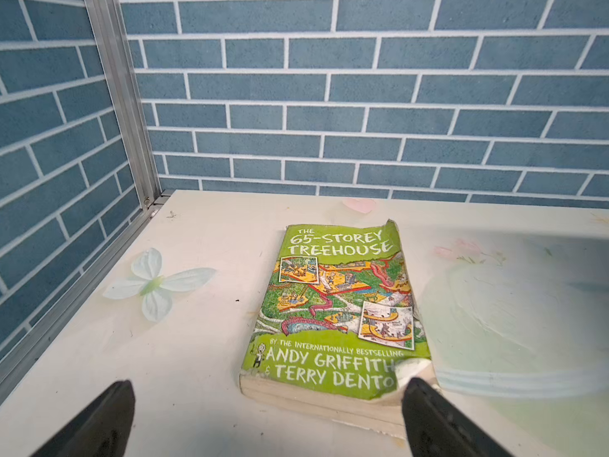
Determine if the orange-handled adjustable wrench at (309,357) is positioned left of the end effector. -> I don't see any orange-handled adjustable wrench in this image.
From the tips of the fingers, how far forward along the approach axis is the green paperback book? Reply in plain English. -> Around 11.5 cm to go.
